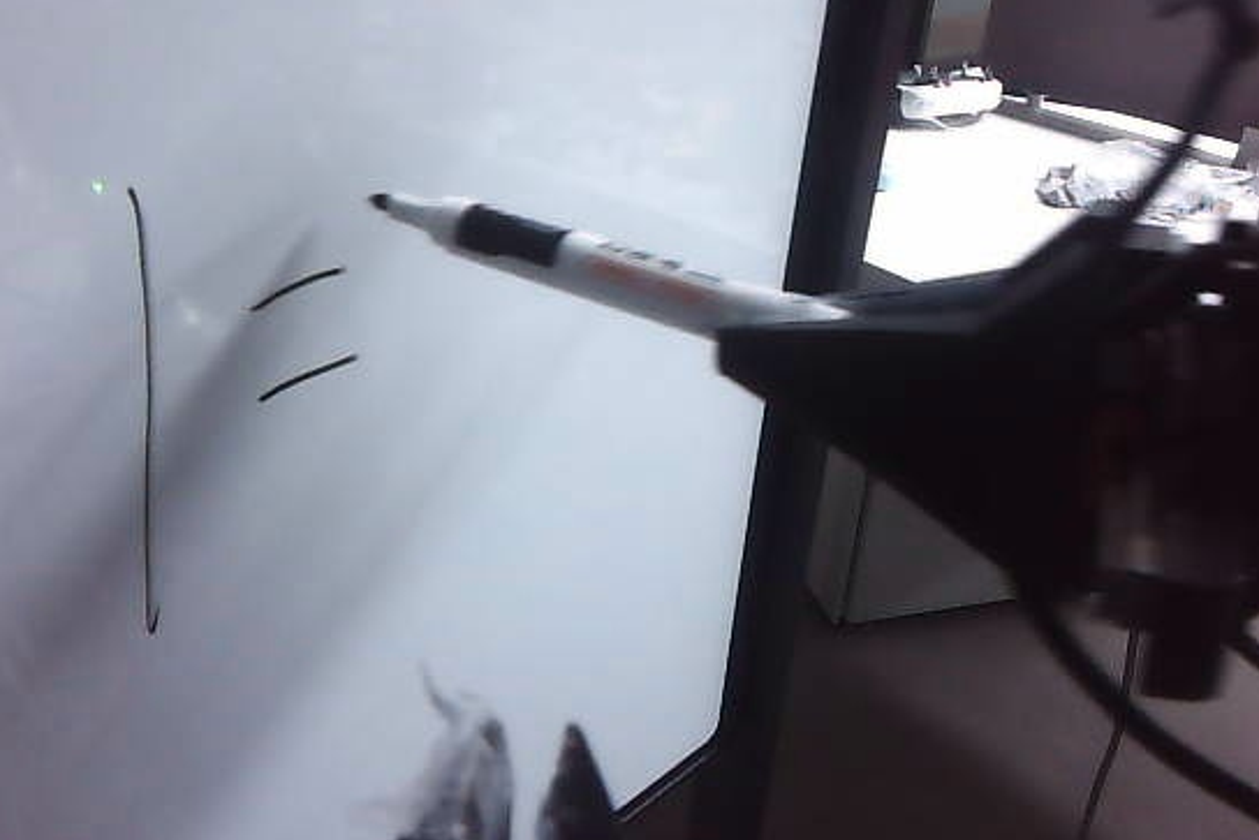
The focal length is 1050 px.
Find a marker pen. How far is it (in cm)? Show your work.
Location: (609, 271)
Edges: (598, 302), (614, 244)
Span in pixels = sqrt((614 - 598)^2 + (302 - 244)^2) = 60 px
Actual span: about 1.4 cm
Distance = focal length * actual span / span in pixels = 1050 * 1.4 / 60 = 24.5 cm
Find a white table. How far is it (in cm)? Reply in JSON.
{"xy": [1026, 181], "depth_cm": 124.4}
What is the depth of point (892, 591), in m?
1.618
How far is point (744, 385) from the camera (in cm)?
23.3
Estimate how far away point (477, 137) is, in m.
0.313
